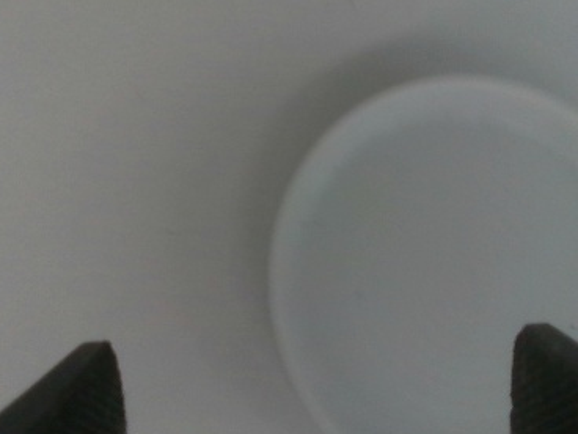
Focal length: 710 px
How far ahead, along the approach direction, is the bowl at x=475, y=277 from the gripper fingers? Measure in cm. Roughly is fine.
Approximately 20 centimeters.

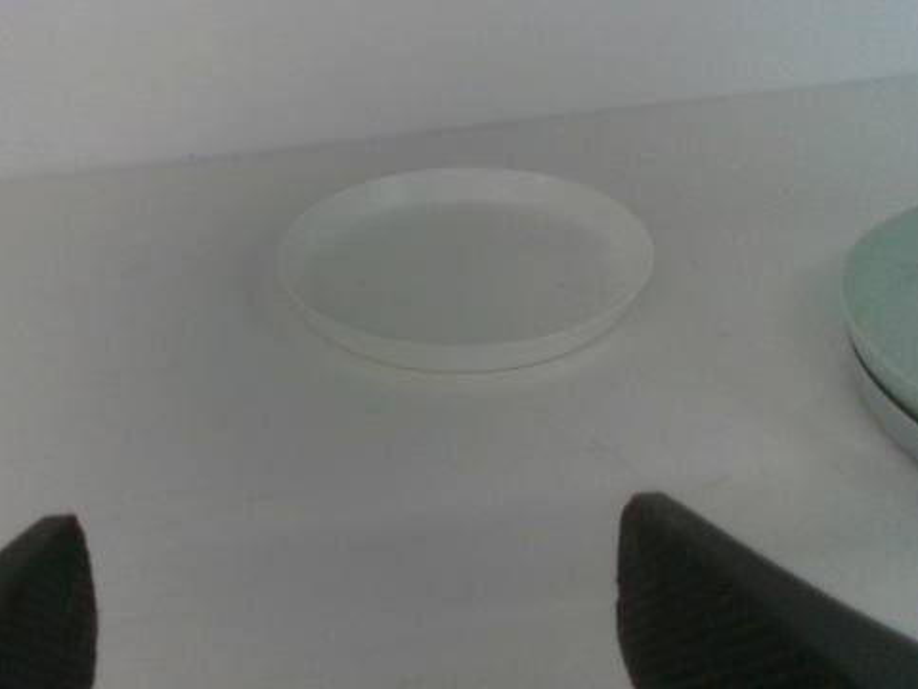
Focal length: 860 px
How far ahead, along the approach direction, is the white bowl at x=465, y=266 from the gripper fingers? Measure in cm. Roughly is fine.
Approximately 34 centimeters.

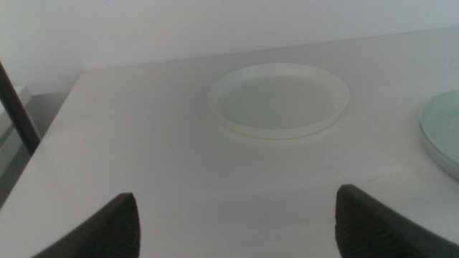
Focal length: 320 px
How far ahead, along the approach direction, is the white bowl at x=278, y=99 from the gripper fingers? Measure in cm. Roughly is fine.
Approximately 34 centimeters.

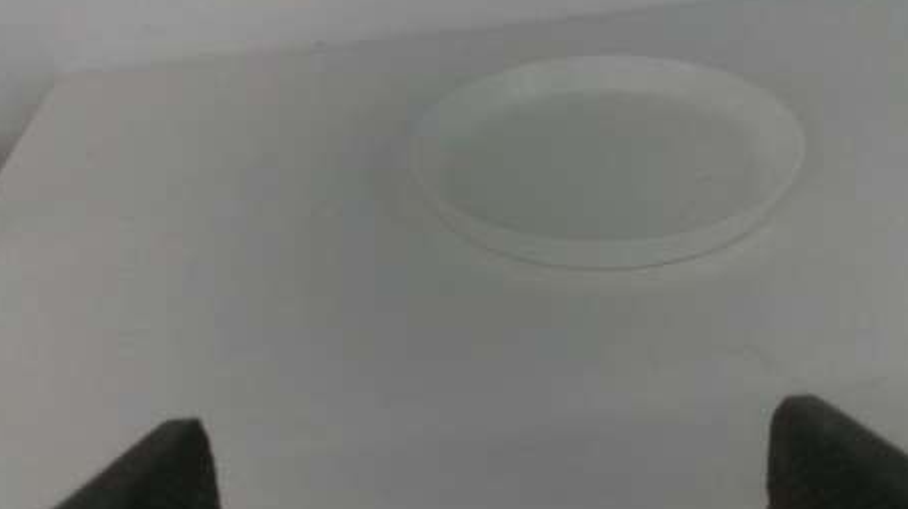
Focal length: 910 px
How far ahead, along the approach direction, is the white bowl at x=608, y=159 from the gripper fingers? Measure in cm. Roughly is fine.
Approximately 34 centimeters.

